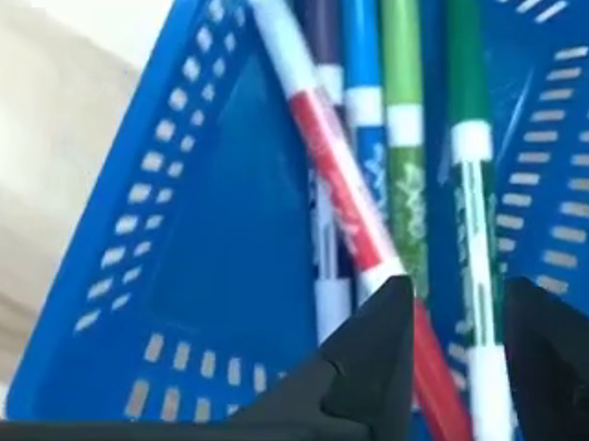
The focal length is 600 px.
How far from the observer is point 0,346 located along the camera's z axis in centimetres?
17.4

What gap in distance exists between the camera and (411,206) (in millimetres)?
164

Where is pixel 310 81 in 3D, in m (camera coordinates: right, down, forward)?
(0.004, -0.036, 0.154)

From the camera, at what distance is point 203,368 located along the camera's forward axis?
0.164 meters

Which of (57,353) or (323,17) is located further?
(323,17)

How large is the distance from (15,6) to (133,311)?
8.5 cm

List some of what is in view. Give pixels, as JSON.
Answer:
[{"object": "blue bin", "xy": [179, 192]}]

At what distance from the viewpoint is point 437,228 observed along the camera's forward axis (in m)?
0.177

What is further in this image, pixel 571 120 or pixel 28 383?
pixel 571 120

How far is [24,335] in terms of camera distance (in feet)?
0.572

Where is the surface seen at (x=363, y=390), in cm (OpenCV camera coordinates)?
(0.8, 1.9, 6.6)

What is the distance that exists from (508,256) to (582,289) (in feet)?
0.111

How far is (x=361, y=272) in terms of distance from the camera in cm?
15.0

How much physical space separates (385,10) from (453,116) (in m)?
0.037

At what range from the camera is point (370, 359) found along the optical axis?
2.89 inches

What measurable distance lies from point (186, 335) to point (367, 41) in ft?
0.312

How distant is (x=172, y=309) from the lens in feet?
0.566

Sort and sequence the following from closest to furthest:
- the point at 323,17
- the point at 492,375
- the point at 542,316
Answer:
1. the point at 542,316
2. the point at 492,375
3. the point at 323,17
